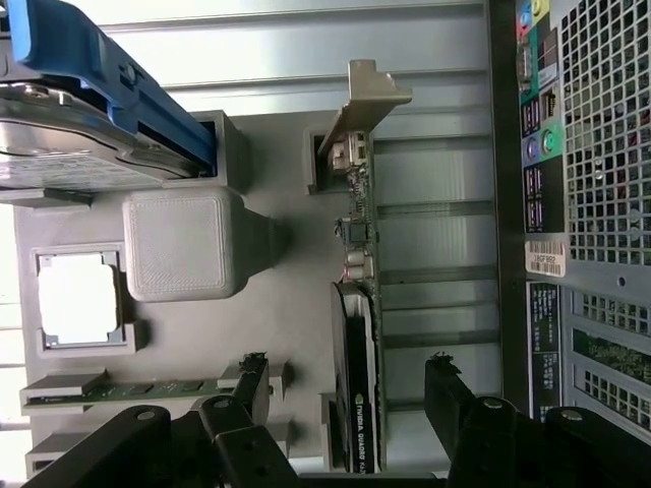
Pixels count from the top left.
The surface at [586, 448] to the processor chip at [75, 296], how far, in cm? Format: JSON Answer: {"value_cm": 24.3}
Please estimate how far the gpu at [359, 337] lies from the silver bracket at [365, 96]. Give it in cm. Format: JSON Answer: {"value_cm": 9.4}
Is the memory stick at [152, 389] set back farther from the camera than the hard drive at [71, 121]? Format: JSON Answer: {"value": true}
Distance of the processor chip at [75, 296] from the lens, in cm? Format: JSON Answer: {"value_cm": 22.6}
